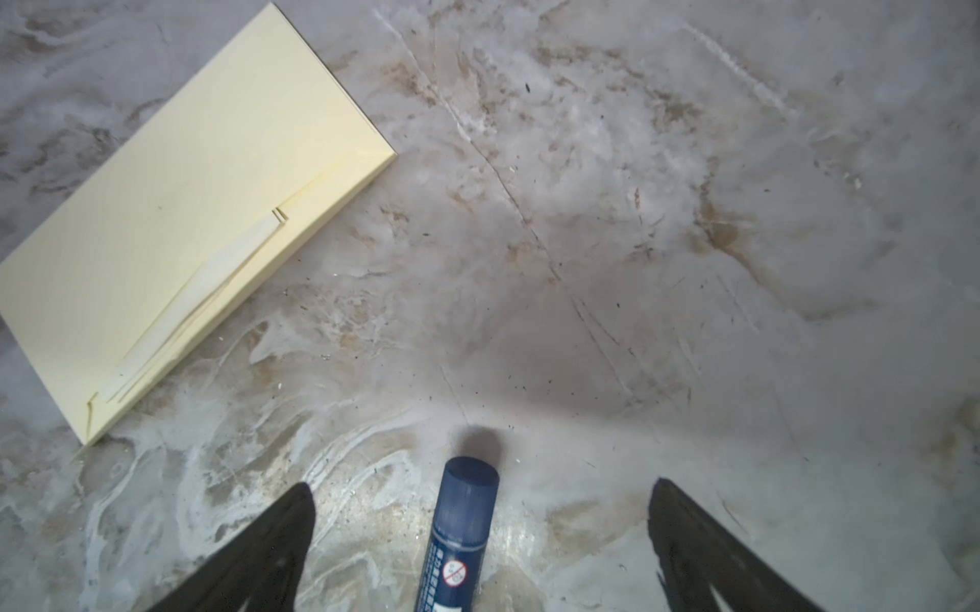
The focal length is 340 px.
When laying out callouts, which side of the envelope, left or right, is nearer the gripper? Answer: right
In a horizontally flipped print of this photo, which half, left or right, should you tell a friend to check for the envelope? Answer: right
